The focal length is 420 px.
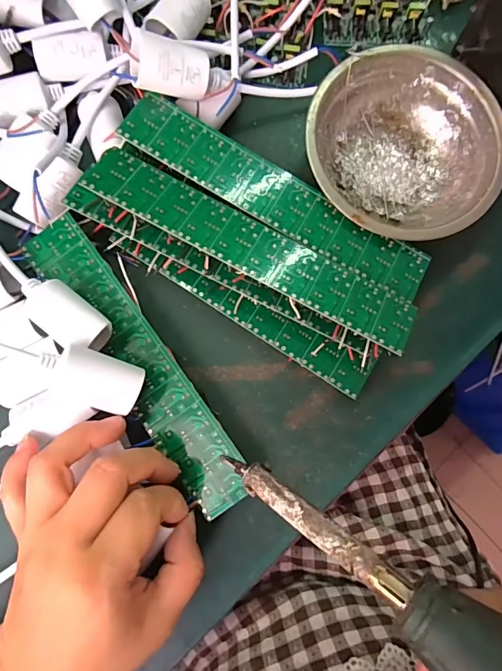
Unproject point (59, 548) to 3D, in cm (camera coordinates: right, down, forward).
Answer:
(-8.5, 9.5, 18.8)

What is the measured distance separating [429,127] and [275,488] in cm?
27.2

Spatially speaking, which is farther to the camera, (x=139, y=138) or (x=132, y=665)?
(x=139, y=138)

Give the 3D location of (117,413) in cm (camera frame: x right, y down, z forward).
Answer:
(-7.5, 4.3, 23.7)

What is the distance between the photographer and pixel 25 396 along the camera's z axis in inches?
9.66

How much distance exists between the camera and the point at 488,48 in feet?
1.007

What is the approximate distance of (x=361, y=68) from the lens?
281mm

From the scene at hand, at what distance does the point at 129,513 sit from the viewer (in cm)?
20.0

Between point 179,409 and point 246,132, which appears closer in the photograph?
point 179,409

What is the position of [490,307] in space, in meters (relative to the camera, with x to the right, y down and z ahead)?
(0.163, -0.019, 0.289)

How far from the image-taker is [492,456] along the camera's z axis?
1018mm

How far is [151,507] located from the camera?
20.5cm

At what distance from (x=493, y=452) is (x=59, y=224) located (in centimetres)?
108.9

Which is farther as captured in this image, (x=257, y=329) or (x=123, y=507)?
(x=257, y=329)

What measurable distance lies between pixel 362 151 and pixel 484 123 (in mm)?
79

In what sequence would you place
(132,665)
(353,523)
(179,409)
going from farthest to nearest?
(353,523)
(179,409)
(132,665)

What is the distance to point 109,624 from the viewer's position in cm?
18.0

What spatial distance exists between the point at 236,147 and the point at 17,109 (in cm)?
14.2

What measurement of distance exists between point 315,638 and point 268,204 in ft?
0.983

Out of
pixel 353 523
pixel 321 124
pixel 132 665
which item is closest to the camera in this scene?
pixel 132 665

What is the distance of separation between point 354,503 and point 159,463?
0.671 feet

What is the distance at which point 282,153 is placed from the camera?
0.306 m

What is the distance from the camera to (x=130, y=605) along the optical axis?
19.1cm
